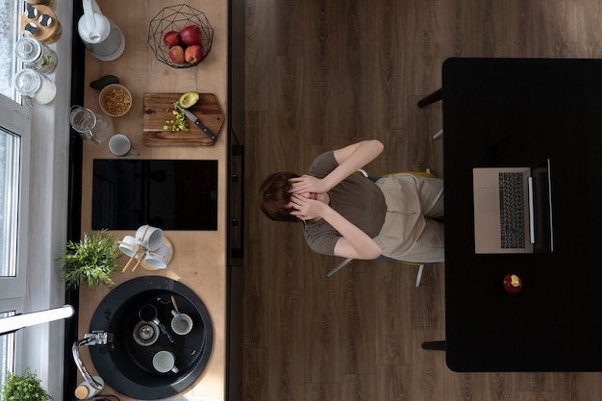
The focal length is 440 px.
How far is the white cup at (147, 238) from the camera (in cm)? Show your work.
Edge pixels: (135, 238), (163, 238)
Physical size ≈ 11.5 cm
Apparent size = 163 - 135 = 28 px
Distance = focal length * physical size / apparent size = 440 * 11.5 / 28 = 180.7 cm
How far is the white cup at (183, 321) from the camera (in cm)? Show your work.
Edge pixels: (182, 313), (182, 335)
Physical size ≈ 10.2 cm
Apparent size = 335 - 313 = 22 px
Distance = focal length * physical size / apparent size = 440 * 10.2 / 22 = 204.0 cm
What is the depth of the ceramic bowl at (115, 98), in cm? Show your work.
Edge pixels: (98, 100), (132, 100)
Physical size ≈ 15.3 cm
Apparent size = 132 - 98 = 34 px
Distance = focal length * physical size / apparent size = 440 * 15.3 / 34 = 198.0 cm
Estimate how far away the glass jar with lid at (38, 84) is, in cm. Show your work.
Edge pixels: (15, 77), (55, 96)
Physical size ≈ 18.4 cm
Apparent size = sqrt((55 - 15)^2 + (96 - 77)^2) = 44 px
Distance = focal length * physical size / apparent size = 440 * 18.4 / 44 = 184.0 cm
